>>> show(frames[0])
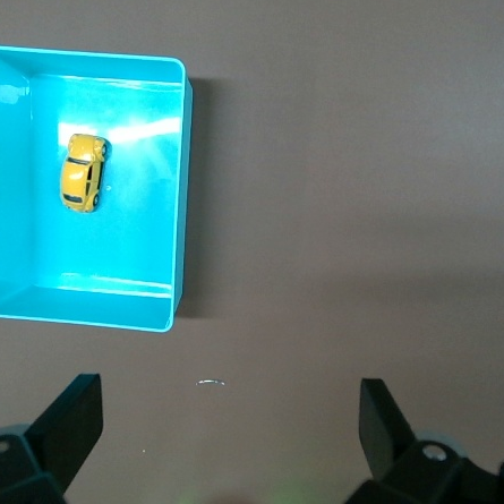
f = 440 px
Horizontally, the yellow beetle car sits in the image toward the left.
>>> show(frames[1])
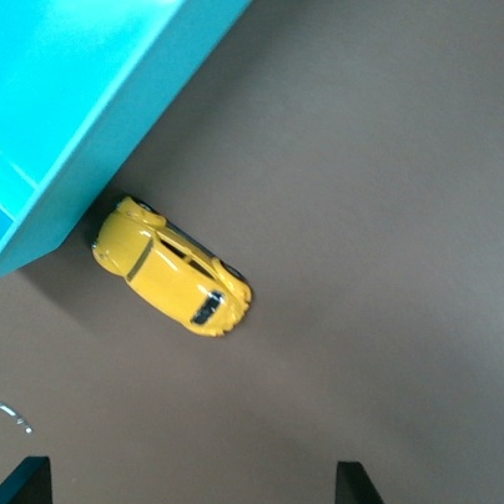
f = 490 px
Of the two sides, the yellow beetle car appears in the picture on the left.
